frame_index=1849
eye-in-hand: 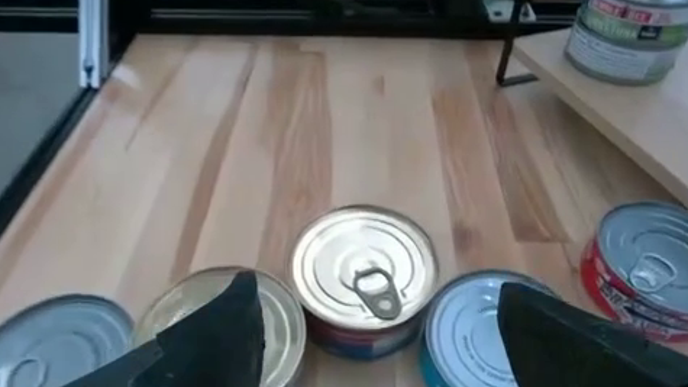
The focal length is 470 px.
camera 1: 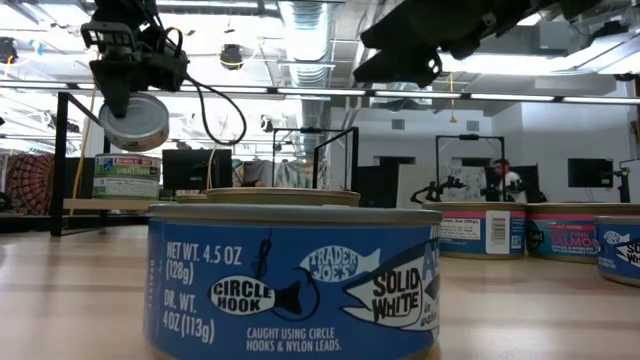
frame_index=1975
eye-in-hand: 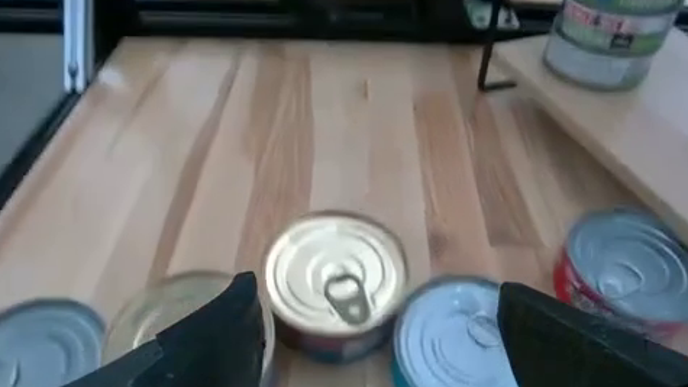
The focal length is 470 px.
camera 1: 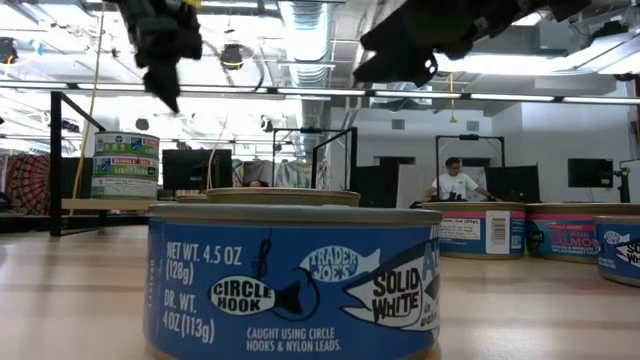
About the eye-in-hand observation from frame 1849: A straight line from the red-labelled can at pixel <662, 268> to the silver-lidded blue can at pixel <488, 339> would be 12 cm long.
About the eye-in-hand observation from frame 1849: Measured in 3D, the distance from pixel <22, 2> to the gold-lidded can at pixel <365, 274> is 55 cm.
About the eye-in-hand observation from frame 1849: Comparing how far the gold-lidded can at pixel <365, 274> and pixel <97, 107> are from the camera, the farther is pixel <97, 107>.
